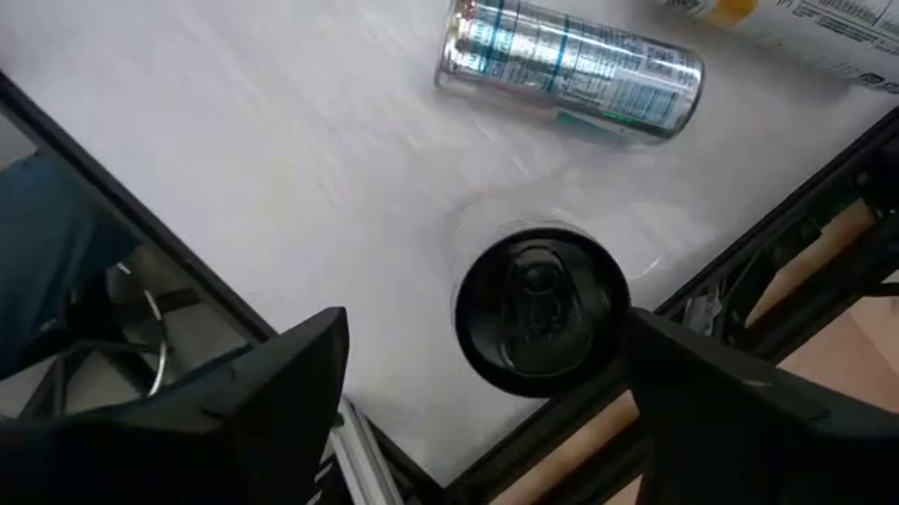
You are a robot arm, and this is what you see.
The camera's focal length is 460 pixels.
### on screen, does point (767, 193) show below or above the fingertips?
above

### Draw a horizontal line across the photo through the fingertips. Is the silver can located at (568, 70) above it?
yes

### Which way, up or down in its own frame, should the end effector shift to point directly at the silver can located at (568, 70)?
up

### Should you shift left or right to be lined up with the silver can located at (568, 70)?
right

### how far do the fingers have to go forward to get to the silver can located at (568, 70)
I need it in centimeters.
about 14.9 centimeters

